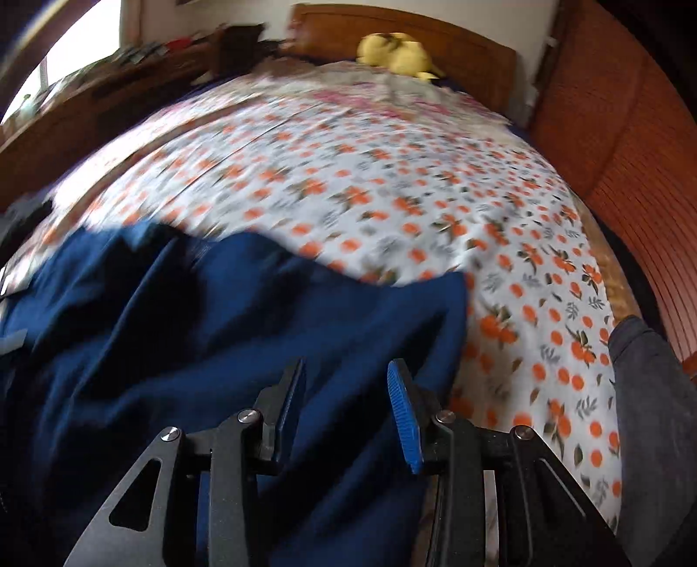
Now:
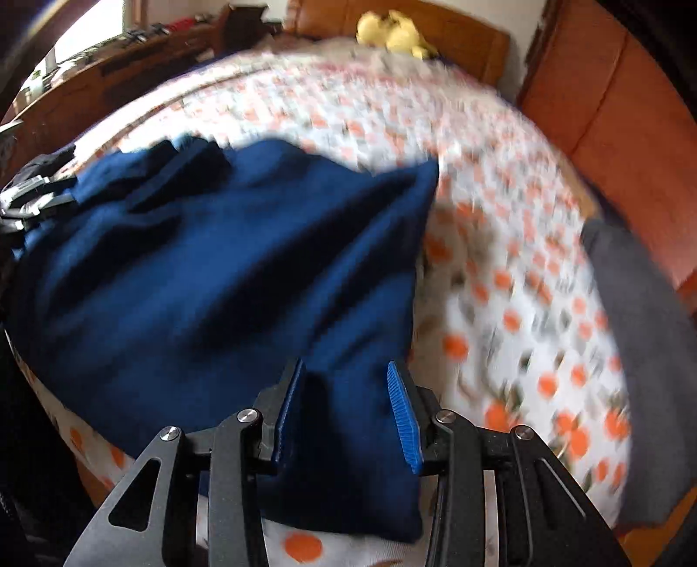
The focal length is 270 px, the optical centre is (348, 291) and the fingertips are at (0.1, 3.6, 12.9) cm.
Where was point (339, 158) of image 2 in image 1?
[338, 260]
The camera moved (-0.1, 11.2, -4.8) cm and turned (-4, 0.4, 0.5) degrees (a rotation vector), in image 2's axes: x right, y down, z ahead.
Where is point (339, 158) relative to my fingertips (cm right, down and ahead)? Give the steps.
Match in image 1: (338, 260)
Lens distortion: too large to triangulate
Depth ≈ 30.5 cm
Right of the camera ≈ -1.1 cm
Down from the camera ≈ -16.4 cm
Offset = (right, down, depth) − fingertips = (-1.1, -16.4, 30.5) − (0.1, 3.6, 12.9) = (-1.2, -20.0, 17.6) cm
Would the fingertips close on that exact spot? no
